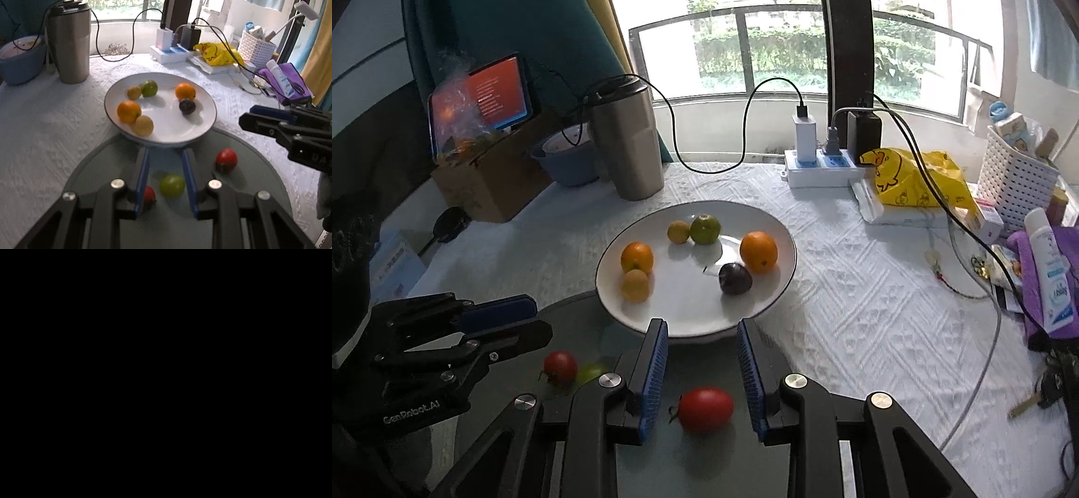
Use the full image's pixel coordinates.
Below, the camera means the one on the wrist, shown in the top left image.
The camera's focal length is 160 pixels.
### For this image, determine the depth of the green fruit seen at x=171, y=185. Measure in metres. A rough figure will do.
0.16 metres

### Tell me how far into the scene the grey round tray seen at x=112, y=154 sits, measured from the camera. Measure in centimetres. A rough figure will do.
20 centimetres

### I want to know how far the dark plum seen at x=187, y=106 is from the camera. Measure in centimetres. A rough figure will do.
26 centimetres

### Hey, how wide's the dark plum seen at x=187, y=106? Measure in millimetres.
27 millimetres

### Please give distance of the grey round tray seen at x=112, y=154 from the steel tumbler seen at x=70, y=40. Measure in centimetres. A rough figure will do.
22 centimetres

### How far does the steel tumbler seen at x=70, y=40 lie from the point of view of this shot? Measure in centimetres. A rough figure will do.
24 centimetres

